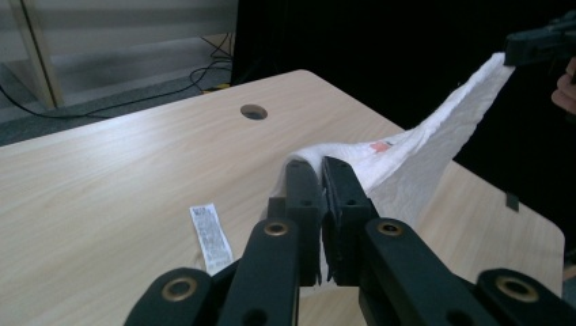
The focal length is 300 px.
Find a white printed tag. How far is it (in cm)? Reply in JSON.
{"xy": [215, 246], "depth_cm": 32.2}
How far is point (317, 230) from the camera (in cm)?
8.0
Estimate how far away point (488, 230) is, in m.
0.45
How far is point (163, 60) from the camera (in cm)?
183.8
